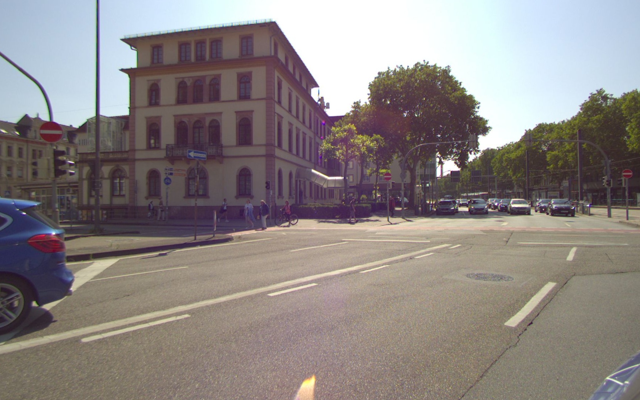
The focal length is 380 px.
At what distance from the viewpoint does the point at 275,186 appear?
31.8m

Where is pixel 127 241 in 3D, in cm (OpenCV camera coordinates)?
(-751, 156, 1468)

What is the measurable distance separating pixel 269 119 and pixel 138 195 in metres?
13.8

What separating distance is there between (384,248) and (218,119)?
24.7m

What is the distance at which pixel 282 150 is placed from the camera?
33.9m

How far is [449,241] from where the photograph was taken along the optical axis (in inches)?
518

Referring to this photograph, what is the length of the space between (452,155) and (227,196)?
1189 inches

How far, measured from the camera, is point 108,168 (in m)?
35.1

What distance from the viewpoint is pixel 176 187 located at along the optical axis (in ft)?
108

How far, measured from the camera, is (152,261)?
32.7 feet

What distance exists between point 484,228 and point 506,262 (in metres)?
11.0

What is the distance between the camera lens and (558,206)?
1287 inches

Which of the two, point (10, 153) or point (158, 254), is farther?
point (10, 153)

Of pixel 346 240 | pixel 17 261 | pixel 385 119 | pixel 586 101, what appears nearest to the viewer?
pixel 17 261

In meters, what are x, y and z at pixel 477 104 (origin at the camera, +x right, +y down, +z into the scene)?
(19.20, -11.19, 46.11)

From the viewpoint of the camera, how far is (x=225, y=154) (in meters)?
32.0

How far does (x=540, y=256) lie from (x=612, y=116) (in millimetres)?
70828

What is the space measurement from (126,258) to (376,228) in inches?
517

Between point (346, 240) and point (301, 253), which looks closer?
point (301, 253)

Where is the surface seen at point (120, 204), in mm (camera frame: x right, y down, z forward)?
(-18649, 387, 35007)

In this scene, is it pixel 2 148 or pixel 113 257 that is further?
pixel 2 148

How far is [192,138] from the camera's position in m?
32.9

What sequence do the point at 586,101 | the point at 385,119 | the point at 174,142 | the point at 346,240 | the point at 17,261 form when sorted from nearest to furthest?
the point at 17,261 → the point at 346,240 → the point at 174,142 → the point at 385,119 → the point at 586,101
